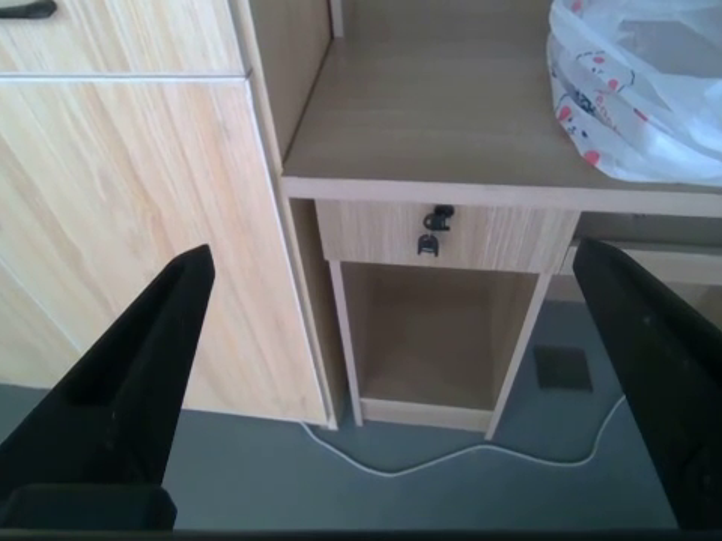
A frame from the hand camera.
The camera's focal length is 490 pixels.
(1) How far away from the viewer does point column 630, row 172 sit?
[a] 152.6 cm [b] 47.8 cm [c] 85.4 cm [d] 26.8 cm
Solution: [b] 47.8 cm
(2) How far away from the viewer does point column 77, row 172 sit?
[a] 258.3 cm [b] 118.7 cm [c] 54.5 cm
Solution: [c] 54.5 cm
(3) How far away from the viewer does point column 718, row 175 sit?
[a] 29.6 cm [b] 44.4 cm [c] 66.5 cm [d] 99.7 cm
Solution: [b] 44.4 cm
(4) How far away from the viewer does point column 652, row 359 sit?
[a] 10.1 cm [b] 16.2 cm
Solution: [a] 10.1 cm
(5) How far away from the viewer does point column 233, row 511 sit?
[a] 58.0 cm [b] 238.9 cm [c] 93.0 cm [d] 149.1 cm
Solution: [c] 93.0 cm
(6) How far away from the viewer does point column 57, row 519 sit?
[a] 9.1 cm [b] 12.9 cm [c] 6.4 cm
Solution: [c] 6.4 cm
